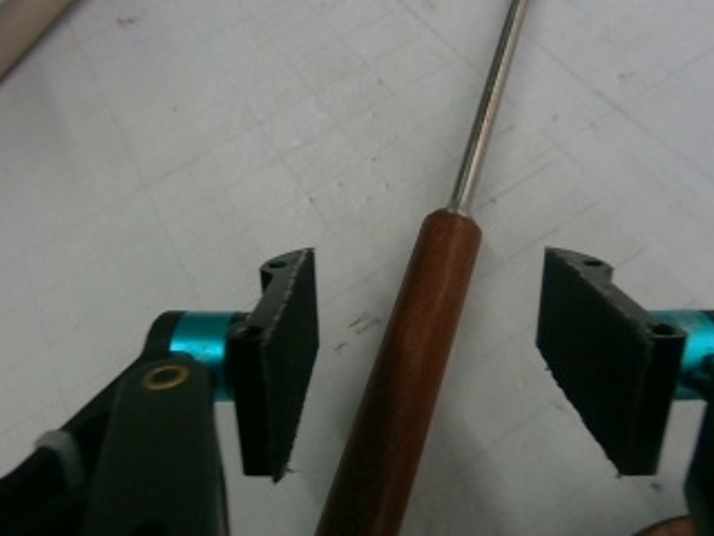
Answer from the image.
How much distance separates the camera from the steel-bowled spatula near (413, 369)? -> 4.4 inches
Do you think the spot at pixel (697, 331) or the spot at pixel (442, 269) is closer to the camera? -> The spot at pixel (697, 331)
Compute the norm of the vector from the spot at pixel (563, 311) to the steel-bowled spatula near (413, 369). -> 1.5 inches
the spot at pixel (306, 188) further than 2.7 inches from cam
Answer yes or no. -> Yes
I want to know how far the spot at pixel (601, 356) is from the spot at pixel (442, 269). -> 2.0 inches
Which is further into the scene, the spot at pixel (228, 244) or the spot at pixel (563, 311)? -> The spot at pixel (228, 244)
